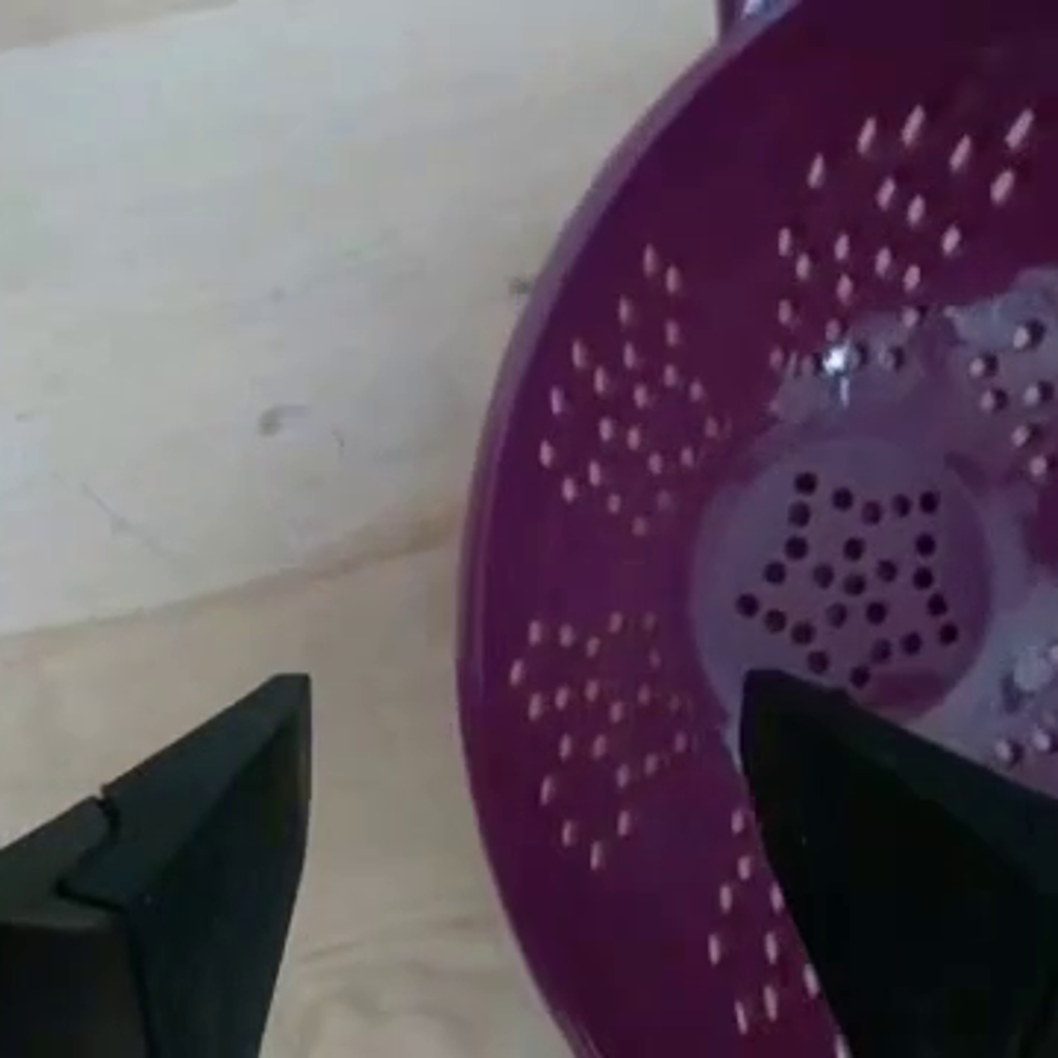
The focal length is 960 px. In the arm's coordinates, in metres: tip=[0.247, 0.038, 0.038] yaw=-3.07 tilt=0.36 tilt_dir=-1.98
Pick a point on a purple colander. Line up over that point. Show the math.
Purple colander: at (927, 451)
Where the gripper would land: (446, 643)
Offset right in the image ≈ 0.075 m
Offset up in the image ≈ 0.032 m
Image right, in the arm's axes = (cos(yaw), sin(yaw)) = (cos(-3.07), sin(-3.07)) = (-0.997, -0.072)
Image up, in the arm's axes = (-sin(yaw), cos(yaw)) = (0.072, -0.997)
Move = offset right × image right + offset up × image up = 0.075 × (-0.997, -0.072) + 0.032 × (0.072, -0.997) = (-0.072, -0.037) m
New position = tip + move = (0.247, 0.038) + (-0.072, -0.037) = (0.175, 0.001) m
Distance to move = √((-0.072)² + (-0.037)²) = 0.081 m
Already lined up (within 0.02 m)? 0.081 ≥ 0.02, so no
